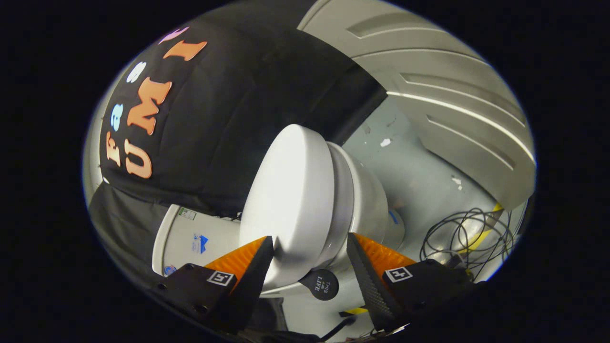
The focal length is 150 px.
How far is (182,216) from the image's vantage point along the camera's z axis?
0.41m

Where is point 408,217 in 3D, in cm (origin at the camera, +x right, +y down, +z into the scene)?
(36.4, 18.4, 45.5)

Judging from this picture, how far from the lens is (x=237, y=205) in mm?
1272

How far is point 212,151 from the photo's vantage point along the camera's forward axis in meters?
0.88

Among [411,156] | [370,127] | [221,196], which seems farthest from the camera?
[221,196]

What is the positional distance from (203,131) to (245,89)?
39.7cm

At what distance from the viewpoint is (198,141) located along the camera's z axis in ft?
2.59

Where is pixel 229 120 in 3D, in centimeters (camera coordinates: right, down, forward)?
(-48.7, -37.7, 79.6)

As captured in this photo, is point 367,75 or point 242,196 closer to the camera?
point 367,75

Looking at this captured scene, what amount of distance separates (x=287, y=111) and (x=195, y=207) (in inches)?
46.71

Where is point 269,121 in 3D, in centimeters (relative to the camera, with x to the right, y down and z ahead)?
(-24.9, -38.1, 89.6)

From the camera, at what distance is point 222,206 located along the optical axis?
1.23 meters

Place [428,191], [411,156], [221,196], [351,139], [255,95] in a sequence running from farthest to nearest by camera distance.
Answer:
[221,196]
[351,139]
[255,95]
[411,156]
[428,191]

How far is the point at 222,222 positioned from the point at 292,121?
791 mm

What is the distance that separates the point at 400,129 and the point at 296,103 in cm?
63.8

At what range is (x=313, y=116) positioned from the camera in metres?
0.97

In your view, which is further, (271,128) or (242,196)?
(242,196)

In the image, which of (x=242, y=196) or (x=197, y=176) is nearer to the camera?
(x=197, y=176)

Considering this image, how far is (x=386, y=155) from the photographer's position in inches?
27.57

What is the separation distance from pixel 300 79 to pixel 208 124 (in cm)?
64.7

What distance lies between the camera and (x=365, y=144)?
869 millimetres

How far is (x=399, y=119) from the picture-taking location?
2.305 ft

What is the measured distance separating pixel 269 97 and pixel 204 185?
90.2cm
